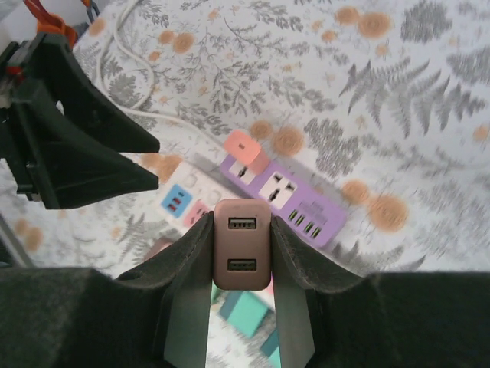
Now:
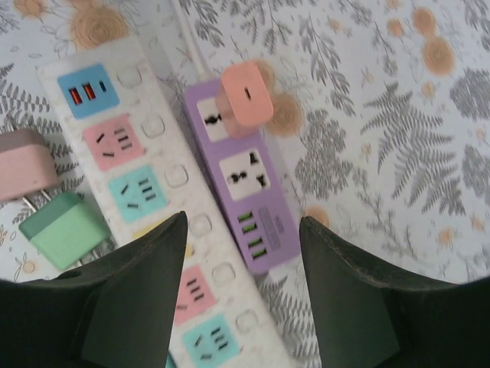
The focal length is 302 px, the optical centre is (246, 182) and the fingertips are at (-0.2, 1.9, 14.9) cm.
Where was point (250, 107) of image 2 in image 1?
[246, 152]
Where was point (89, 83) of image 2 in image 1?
[175, 197]
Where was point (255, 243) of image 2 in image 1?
[310, 227]
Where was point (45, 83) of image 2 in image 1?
[157, 210]
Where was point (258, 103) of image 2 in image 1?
[250, 147]
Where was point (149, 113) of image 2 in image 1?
[209, 192]
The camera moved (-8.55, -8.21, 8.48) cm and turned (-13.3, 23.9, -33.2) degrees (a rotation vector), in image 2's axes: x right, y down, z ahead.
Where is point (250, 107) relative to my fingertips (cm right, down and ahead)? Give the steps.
In image 1: (246, 152)
Lens distortion: small
With the camera's turn undone = (246, 152) rotated by (13.3, -23.9, 33.2) degrees = (158, 43)
Parallax in x = 158 - 250 = -92 px
Pixels from centre = 158 - 246 = -88 px
Depth = (focal length * move right - pixels from centre * move ahead) / parallax = (302 * (-8.55) - (-88) * 8.48) / (-92) = (-2582.1 - (-746.24)) / (-92) = -1835.86 / (-92) = 20.0 cm
Right of the camera = (x - centre x) * depth / focal length = (250 - 246) * 20.0 / 302 = 0.3 cm
Down from the camera = (y - centre y) * depth / focal length = (107 - 182) * 20.0 / 302 = -5.0 cm
Offset = (right, down, depth) - fingertips = (0.3, -5.0, 20.0) - (-0.2, 1.9, 14.9) = (0.5, -6.9, 5.1) cm
Between the fingers? no
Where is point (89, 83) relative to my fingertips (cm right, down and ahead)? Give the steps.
In image 1: (175, 197)
Lens distortion: small
With the camera's turn undone = (175, 197) rotated by (13.3, -23.9, 33.2) degrees = (47, 30)
Parallax in y = 30 - 83 = -53 px
Pixels from centre = 30 - 182 = -152 px
Depth = (focal length * move down - pixels from centre * move ahead) / parallax = (302 * (-8.21) - (-152) * 8.48) / (-53) = (-2479.42 - (-1288.96)) / (-53) = -1190.46 / (-53) = 22.5 cm
Right of the camera = (x - centre x) * depth / focal length = (89 - 246) * 22.5 / 302 = -11.7 cm
Down from the camera = (y - centre y) * depth / focal length = (83 - 182) * 22.5 / 302 = -7.4 cm
Offset = (right, down, depth) - fingertips = (-11.7, -7.4, 22.5) - (-0.2, 1.9, 14.9) = (-11.5, -9.3, 7.6) cm
Between the fingers? no
